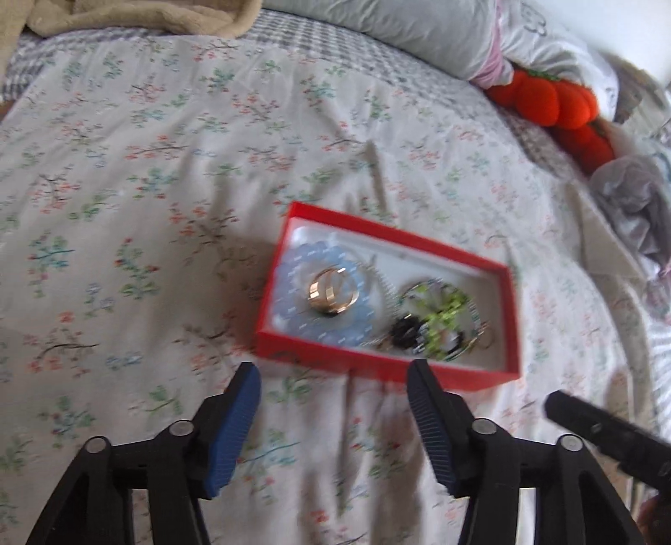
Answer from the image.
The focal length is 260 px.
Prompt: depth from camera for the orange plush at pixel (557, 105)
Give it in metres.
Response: It's about 0.530 metres away.

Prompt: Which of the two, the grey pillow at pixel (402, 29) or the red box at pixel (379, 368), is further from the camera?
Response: I'd go with the grey pillow.

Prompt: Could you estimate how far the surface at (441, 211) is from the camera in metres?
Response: It's 0.320 metres away.

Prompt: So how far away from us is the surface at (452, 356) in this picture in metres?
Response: Somewhere near 0.195 metres.

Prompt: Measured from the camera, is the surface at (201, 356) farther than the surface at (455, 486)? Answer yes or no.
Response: yes

